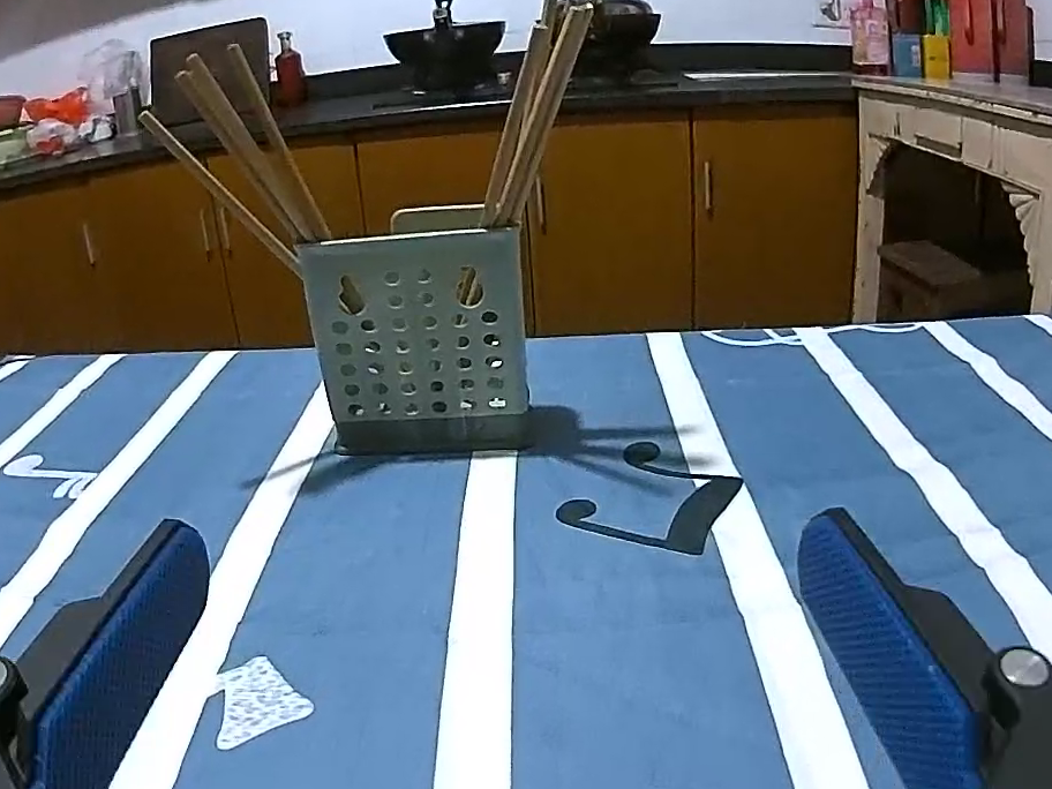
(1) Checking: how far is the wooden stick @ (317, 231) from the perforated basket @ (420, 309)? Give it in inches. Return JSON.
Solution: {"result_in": 3.0}
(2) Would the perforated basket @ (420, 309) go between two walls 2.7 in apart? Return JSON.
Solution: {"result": false}
